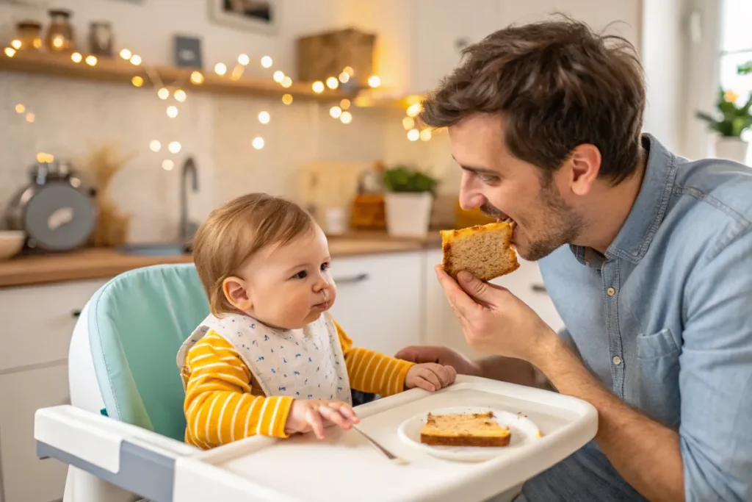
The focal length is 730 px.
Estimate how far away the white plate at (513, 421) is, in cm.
99.6
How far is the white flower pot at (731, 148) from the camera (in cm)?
298.6
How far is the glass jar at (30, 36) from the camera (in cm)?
245.3
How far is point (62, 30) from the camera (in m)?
2.539
